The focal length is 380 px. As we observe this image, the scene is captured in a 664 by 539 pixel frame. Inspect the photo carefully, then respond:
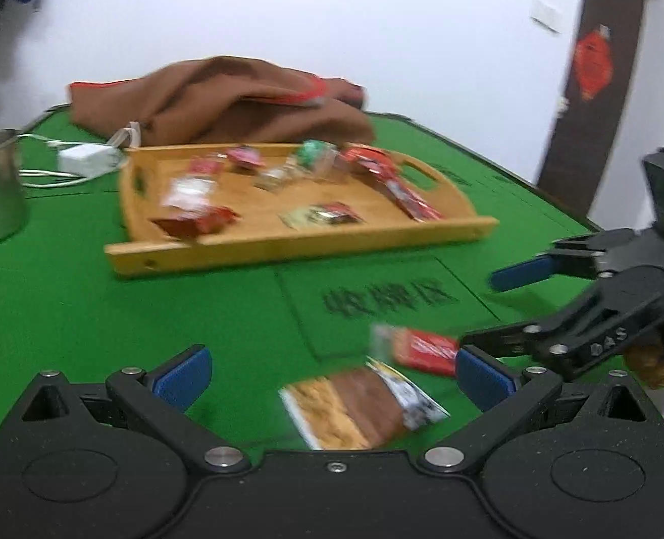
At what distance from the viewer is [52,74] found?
0.65m

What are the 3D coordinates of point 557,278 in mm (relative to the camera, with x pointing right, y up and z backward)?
(250, -12, -367)

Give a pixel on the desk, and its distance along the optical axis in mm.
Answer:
(59, 315), 204 mm

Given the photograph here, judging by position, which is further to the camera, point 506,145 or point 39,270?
point 506,145

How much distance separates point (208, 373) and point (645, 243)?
0.27 m

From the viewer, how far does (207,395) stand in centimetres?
18.6

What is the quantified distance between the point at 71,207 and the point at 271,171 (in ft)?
0.74

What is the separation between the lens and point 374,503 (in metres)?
0.05

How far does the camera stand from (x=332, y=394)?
187 mm

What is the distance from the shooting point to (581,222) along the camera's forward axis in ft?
1.84

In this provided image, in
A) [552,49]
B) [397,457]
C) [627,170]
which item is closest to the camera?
[397,457]

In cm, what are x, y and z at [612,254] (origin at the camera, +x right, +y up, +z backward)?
(18.9, 0.8, -20.3)

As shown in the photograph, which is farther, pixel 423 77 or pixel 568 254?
pixel 423 77

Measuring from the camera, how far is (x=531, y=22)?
1026mm

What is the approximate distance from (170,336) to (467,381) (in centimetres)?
17.2

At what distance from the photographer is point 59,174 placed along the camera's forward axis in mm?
379

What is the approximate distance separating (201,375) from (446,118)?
48.33 inches

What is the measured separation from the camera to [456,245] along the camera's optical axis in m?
0.39
